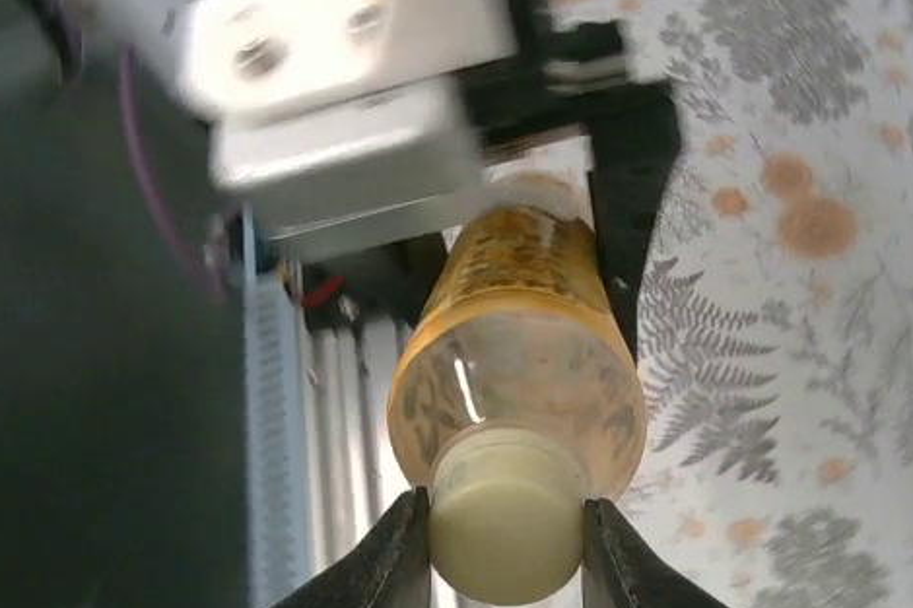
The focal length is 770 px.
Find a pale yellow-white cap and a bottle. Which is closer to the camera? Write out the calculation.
Pale yellow-white cap: pixel (504, 523), depth: about 13.8 cm
Bottle: pixel (517, 329), depth: about 16.5 cm
Depths: 13.8 < 16.5
Closer to the camera: pale yellow-white cap
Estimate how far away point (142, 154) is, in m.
0.625
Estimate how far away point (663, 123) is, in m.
0.170
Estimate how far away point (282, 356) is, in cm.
53.1
